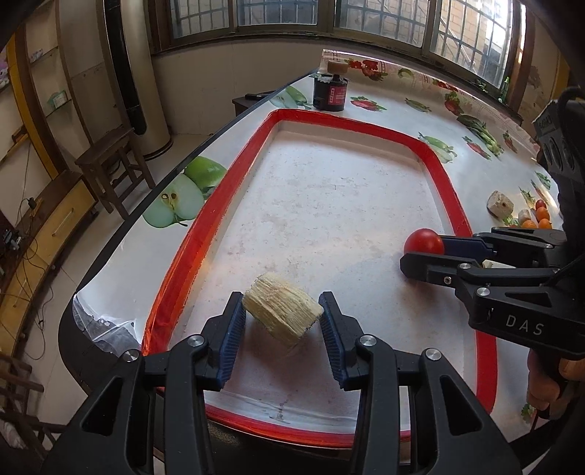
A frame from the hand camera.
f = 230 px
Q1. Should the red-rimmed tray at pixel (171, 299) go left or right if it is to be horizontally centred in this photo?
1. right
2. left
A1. 1

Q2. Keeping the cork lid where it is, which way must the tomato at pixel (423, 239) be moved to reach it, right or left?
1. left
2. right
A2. 1

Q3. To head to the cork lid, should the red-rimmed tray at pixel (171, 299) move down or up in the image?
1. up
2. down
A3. 1

